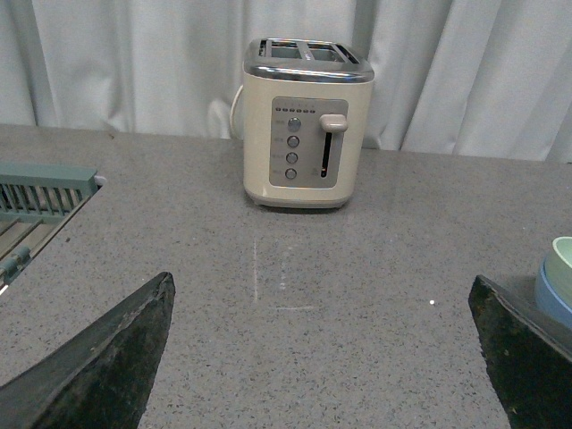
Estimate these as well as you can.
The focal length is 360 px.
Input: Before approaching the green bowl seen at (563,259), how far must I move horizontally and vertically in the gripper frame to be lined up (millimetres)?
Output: right by 233, down by 118
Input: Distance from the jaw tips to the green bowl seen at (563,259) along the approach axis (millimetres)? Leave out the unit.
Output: 171
